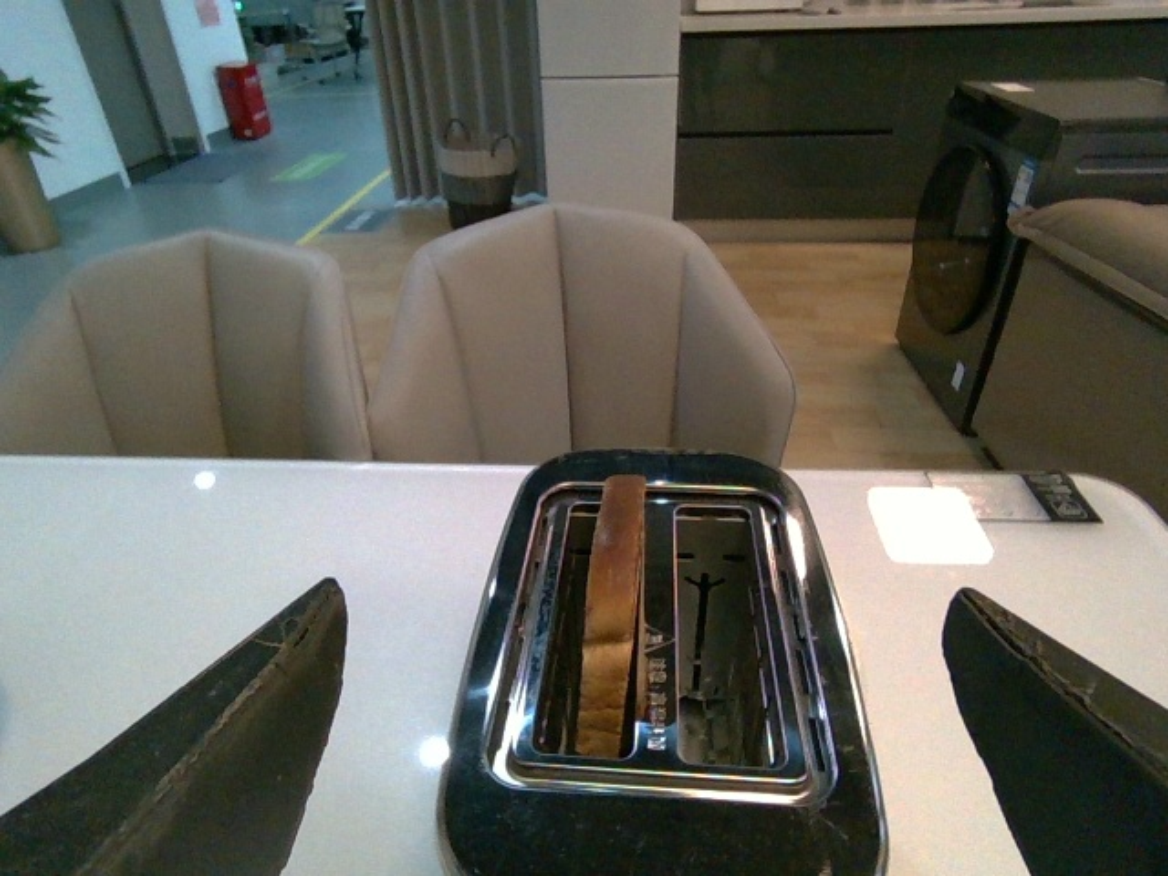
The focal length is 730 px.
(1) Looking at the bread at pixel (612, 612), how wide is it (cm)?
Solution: Approx. 2.1 cm.
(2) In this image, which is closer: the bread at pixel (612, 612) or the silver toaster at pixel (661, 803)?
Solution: The silver toaster.
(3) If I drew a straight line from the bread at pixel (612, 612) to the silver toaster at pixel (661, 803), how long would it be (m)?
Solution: Approx. 0.067 m.
